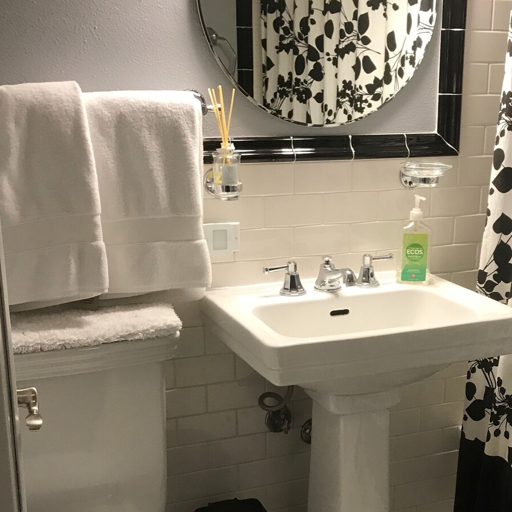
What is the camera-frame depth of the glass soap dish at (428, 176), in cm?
233.4
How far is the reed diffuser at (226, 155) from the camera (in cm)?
210.4
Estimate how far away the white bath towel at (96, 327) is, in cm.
193.5
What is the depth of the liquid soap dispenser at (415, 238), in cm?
236.5
